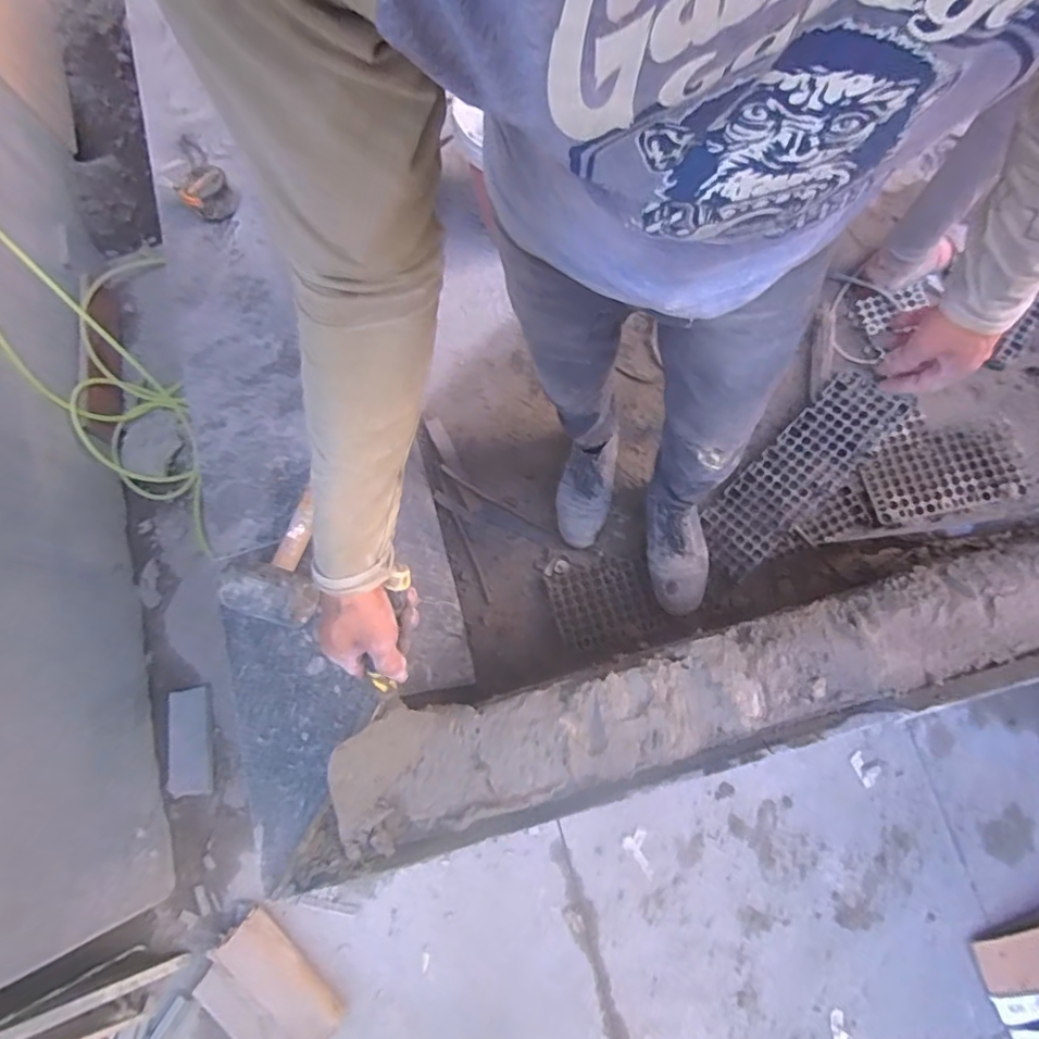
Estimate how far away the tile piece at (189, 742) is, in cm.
109.9
